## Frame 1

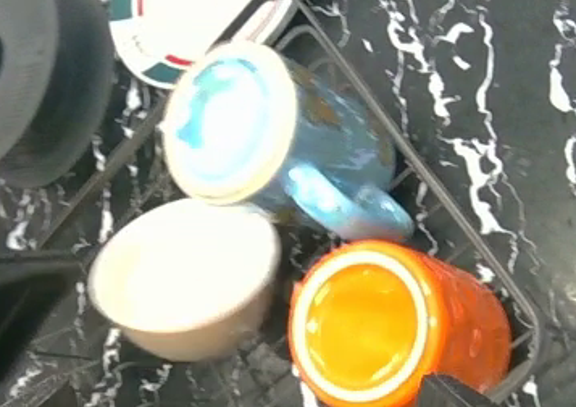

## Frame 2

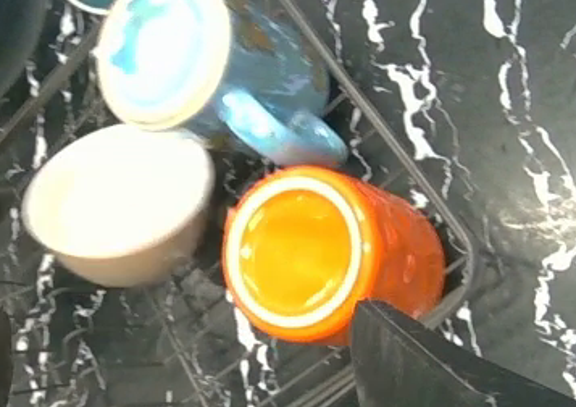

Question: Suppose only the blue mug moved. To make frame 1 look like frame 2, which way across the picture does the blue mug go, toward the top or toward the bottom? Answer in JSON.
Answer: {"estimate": "toward the top"}

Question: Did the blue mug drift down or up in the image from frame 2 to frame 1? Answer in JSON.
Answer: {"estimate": "down"}

